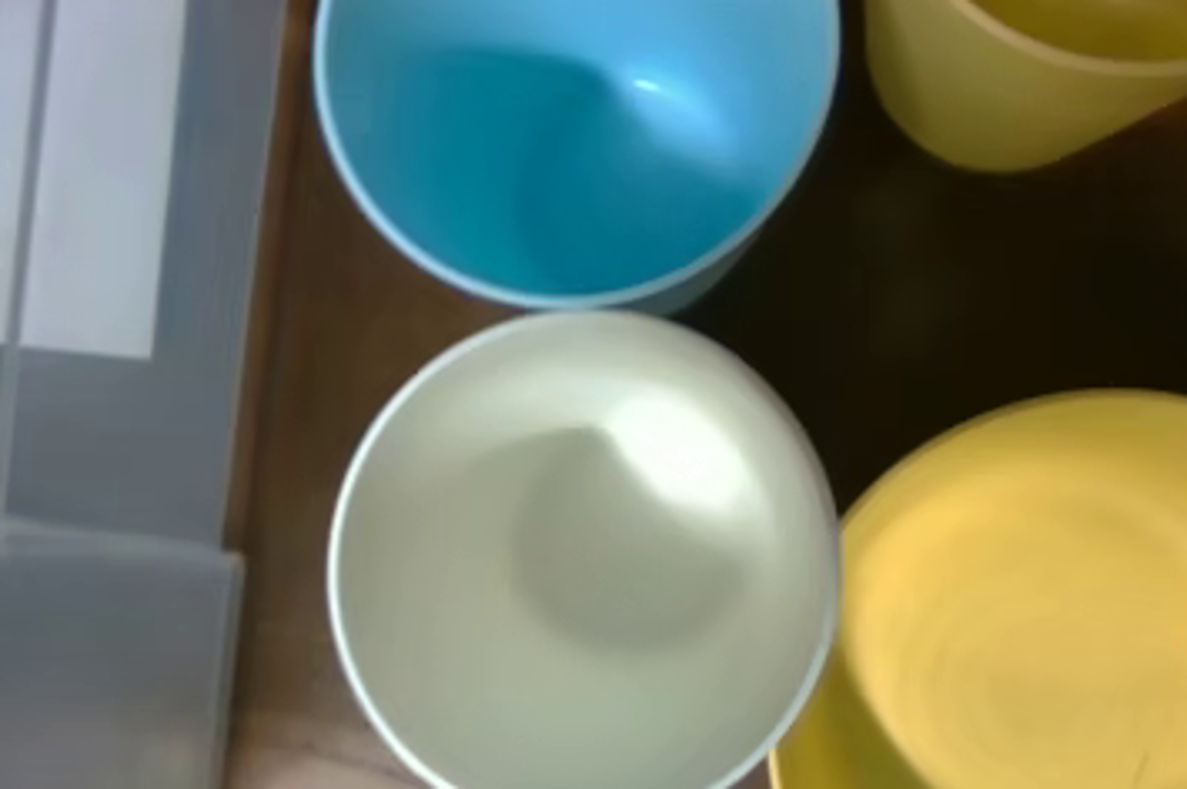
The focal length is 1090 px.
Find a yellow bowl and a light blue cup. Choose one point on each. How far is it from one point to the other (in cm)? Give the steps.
Yellow bowl: at (1148, 660), depth: about 23.3 cm
Light blue cup: at (576, 91), depth: about 23.7 cm
Difference in the image plane: about 17.5 cm
Depth difference = 23.7 - 23.3 = 0.4 cm
Straight-line distance = sqrt(difference in the image plane^2 + depth difference^2) = sqrt(17.5^2 + 0.4^2) = 17.5 cm
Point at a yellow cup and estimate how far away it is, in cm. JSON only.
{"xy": [1008, 91], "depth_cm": 17.3}
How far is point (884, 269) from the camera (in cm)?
23.6
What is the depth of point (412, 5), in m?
0.176
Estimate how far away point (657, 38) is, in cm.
21.1
